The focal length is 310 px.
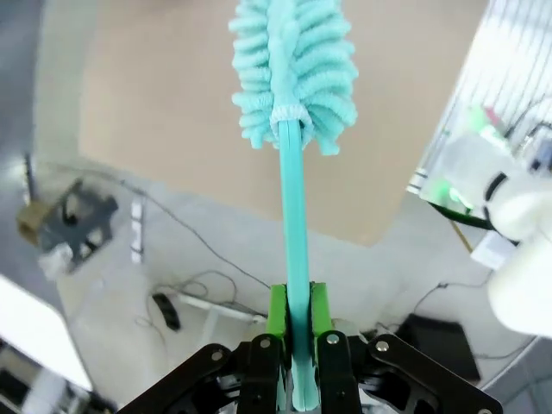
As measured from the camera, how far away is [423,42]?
0.377 metres

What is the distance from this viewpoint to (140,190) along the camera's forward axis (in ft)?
5.234

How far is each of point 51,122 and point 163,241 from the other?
3.328ft

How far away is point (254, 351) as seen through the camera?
0.100 m

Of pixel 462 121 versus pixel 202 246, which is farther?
pixel 202 246

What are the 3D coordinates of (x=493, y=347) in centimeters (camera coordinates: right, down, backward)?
(179.7, 113.0, -201.2)

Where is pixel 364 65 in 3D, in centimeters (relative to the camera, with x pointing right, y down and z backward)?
(12.3, -21.1, -40.8)

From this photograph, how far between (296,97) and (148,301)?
2227 millimetres

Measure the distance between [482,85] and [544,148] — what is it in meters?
0.238

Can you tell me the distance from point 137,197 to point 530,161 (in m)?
1.700

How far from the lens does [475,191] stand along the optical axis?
1.571ft

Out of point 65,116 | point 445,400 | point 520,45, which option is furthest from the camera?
point 65,116

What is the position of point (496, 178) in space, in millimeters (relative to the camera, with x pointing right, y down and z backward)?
(351, -55, -419)

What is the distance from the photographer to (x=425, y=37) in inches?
14.66

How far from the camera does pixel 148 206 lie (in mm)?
1638

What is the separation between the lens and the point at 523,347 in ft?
6.624

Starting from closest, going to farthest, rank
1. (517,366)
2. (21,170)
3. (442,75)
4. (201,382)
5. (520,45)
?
(201,382), (442,75), (520,45), (21,170), (517,366)

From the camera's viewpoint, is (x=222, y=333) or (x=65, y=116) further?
(x=222, y=333)

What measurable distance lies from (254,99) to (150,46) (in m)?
0.400

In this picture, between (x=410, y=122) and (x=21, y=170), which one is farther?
(x=21, y=170)

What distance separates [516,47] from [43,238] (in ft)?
6.612

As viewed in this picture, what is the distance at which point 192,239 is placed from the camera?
1702mm

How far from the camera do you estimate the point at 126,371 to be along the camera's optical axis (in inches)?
106.26
